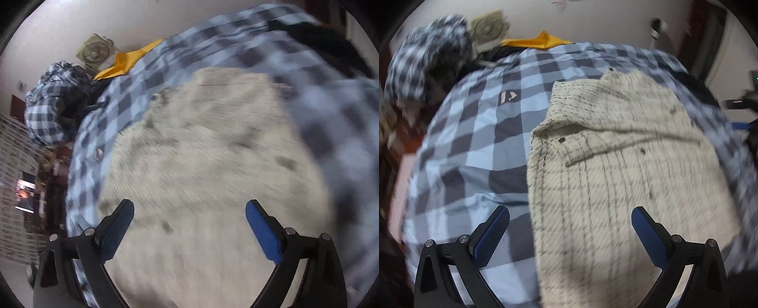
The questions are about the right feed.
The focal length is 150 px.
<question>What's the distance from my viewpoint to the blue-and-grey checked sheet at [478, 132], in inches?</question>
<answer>Depth: 13.6 inches.</answer>
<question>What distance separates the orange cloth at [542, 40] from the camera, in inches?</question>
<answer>It's roughly 23.1 inches from the lens.</answer>
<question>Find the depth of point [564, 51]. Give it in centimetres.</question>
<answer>It's roughly 60.1 centimetres from the lens.</answer>
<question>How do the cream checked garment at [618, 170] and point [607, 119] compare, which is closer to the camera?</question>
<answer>The closer one is the cream checked garment at [618, 170].</answer>
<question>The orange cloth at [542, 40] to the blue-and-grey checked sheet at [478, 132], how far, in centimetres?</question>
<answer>Straight line: 65.0 centimetres.</answer>
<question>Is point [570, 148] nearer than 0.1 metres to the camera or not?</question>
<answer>no</answer>
